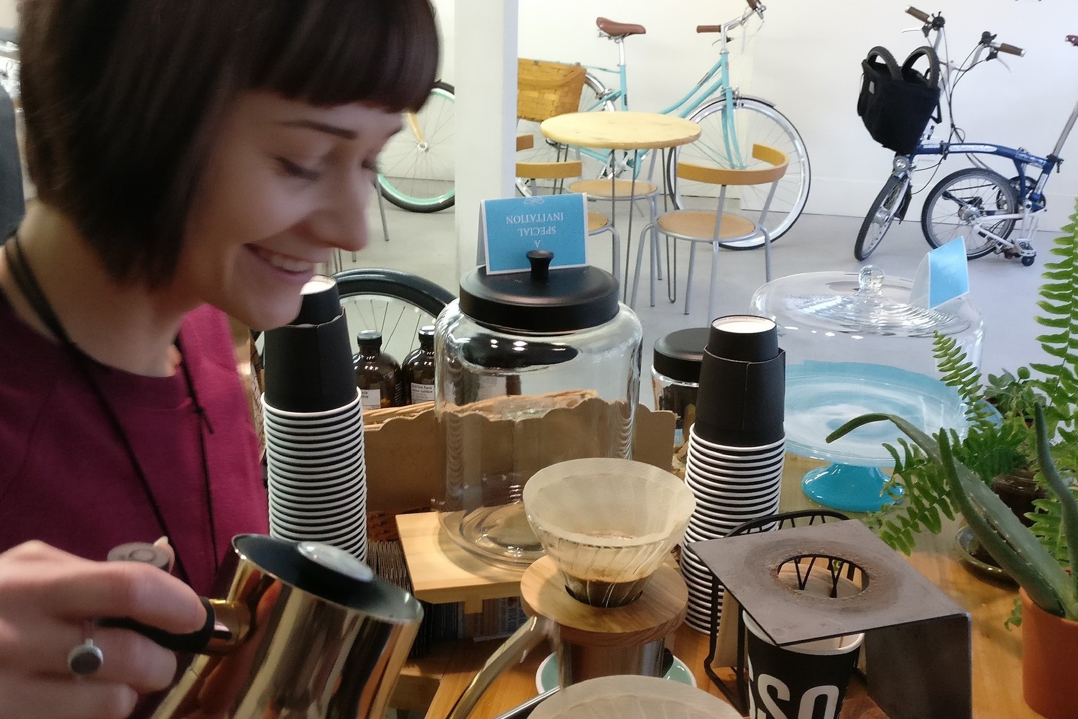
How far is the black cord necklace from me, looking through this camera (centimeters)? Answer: 77.8 cm
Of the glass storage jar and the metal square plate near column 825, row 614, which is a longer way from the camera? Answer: The glass storage jar
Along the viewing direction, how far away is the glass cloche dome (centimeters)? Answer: 166.8 cm
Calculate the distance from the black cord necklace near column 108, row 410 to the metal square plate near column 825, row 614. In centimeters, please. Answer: 42.6 cm
